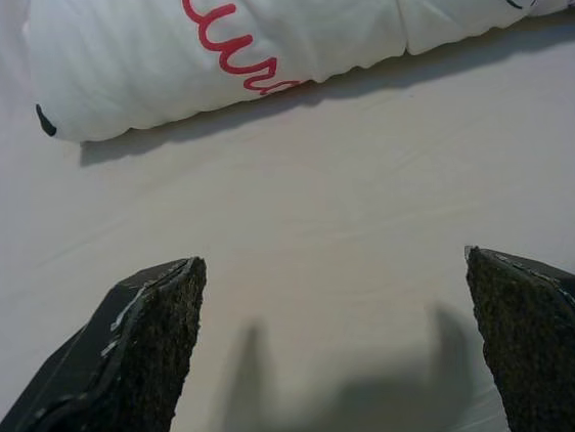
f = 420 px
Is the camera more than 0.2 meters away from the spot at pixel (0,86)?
yep

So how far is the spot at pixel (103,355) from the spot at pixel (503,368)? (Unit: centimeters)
7.7 centimeters

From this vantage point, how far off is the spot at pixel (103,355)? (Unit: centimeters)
6.2 centimeters

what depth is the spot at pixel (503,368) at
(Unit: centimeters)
8.5 centimeters

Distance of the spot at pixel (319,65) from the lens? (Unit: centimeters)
19.9 centimeters

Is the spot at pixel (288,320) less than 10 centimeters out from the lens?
nope

